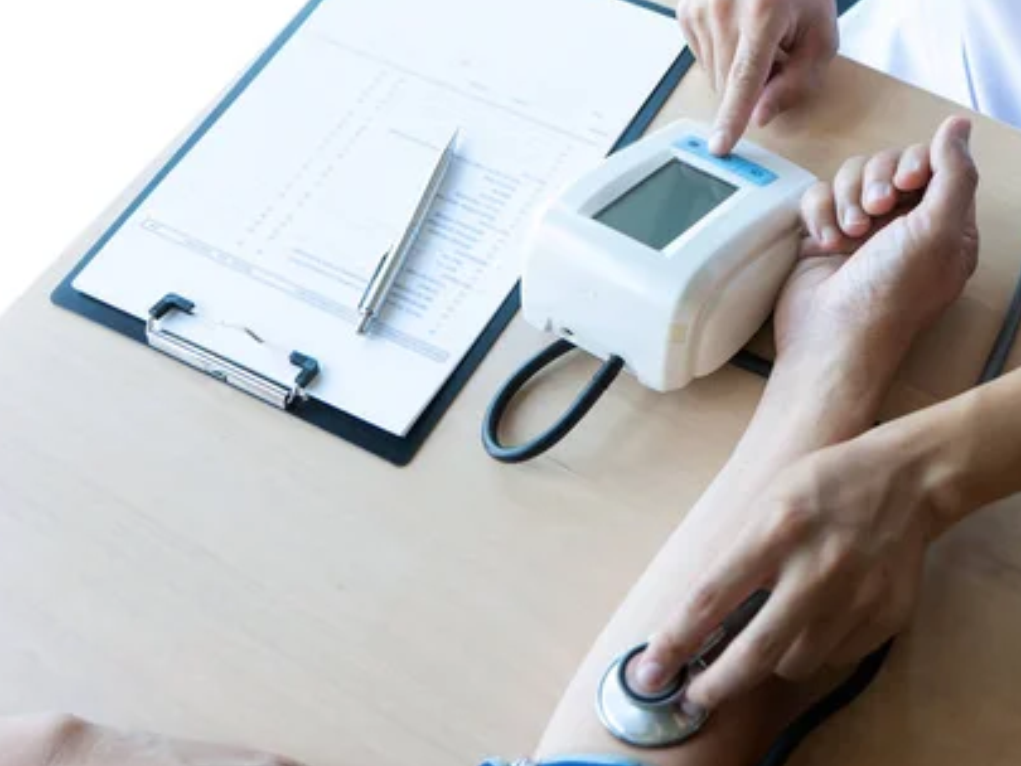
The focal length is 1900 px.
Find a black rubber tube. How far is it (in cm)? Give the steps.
Position in the image: (560, 422)
Edge pixels: (485, 447), (616, 356)
Apparent size = √((616 - 485)² + (447 - 356)²) = 160 px
Actual size ≈ 7.6 cm
Distance = focal length × actual size / apparent size = 1900 × 7.6 / 160 = 90.2 cm
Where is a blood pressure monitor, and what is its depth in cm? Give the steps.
Position in the image: (666, 253)
Edge pixels: (530, 323), (813, 177)
Apparent size = √((813 - 530)² + (323 - 177)²) = 318 px
Actual size ≈ 15.3 cm
Distance = focal length × actual size / apparent size = 1900 × 15.3 / 318 = 91.4 cm
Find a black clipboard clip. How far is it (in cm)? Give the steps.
Position in the image: (225, 364)
Edge pixels: (147, 321), (306, 396)
Apparent size = √((306 - 147)² + (396 - 321)²) = 176 px
Actual size ≈ 8.6 cm
Distance = focal length × actual size / apparent size = 1900 × 8.6 / 176 = 92.8 cm
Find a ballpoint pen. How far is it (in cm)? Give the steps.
Position in the image: (402, 245)
Edge pixels: (356, 333), (460, 132)
Apparent size = √((460 - 356)² + (333 - 132)²) = 226 px
Actual size ≈ 11.4 cm
Distance = focal length × actual size / apparent size = 1900 × 11.4 / 226 = 95.8 cm
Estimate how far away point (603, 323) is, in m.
0.911
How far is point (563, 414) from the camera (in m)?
0.922
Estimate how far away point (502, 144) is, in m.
1.018
